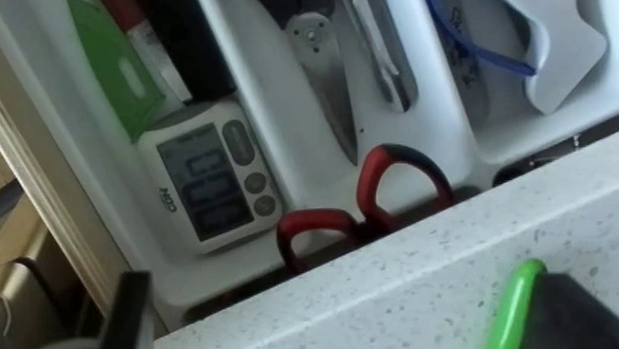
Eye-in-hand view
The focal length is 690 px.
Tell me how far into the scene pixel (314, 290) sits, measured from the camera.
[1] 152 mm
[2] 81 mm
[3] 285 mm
3

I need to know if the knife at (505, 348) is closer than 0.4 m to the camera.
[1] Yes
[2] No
1

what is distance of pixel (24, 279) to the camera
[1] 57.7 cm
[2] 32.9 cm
2

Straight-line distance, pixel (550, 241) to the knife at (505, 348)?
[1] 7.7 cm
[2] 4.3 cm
2

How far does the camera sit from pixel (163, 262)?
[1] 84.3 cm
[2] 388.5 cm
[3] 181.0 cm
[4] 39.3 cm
4

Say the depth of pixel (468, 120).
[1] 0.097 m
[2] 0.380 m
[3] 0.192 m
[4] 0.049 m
2

